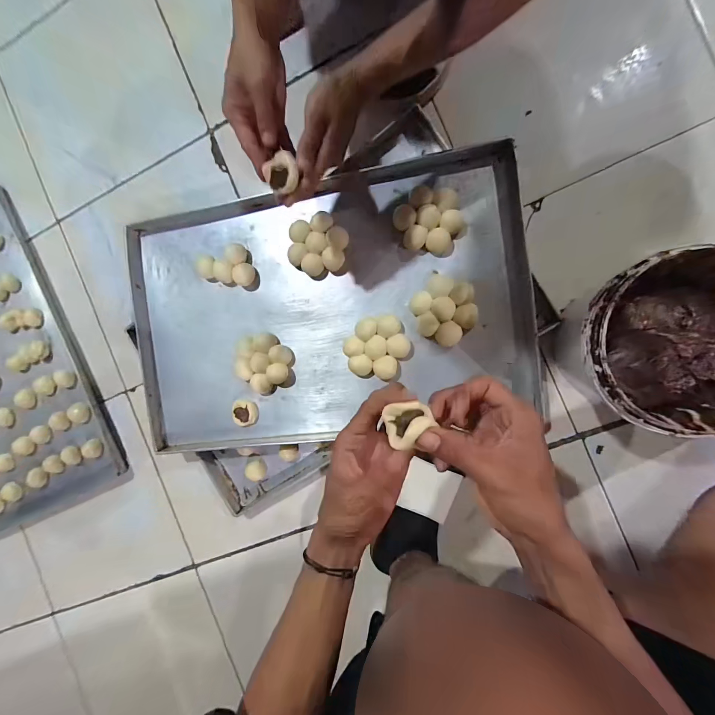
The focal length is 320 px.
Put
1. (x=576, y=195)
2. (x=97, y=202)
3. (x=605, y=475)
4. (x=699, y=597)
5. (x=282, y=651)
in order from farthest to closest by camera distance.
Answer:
(x=97, y=202)
(x=576, y=195)
(x=605, y=475)
(x=699, y=597)
(x=282, y=651)

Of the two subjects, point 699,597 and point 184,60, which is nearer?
point 699,597

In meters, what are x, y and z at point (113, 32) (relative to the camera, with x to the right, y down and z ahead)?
(-0.466, -0.619, 0.607)

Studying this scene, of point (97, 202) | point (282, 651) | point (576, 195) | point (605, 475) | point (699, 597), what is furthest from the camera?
point (97, 202)

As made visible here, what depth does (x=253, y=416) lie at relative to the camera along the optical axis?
23.62 inches

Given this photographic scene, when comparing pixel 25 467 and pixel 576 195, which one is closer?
pixel 576 195

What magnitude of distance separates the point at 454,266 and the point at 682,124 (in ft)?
1.380

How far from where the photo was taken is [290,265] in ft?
1.911

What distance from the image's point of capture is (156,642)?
2.423ft

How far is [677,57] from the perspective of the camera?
0.521m

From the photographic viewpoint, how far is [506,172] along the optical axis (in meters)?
0.502

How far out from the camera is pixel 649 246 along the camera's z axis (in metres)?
0.535

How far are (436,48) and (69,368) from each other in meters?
0.874

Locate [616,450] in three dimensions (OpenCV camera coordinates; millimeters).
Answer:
(436, 156, 536)

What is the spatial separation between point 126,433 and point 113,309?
268 millimetres

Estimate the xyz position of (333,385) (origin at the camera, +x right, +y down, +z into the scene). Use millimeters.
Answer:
(-44, 52, 585)

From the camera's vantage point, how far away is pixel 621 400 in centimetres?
39.2

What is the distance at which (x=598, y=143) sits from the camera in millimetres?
603

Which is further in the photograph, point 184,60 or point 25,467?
point 25,467

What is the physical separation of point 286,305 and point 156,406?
32.7cm

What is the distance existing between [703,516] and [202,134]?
1053 millimetres

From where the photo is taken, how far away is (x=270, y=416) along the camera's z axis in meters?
0.601

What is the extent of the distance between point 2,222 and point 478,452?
1068mm
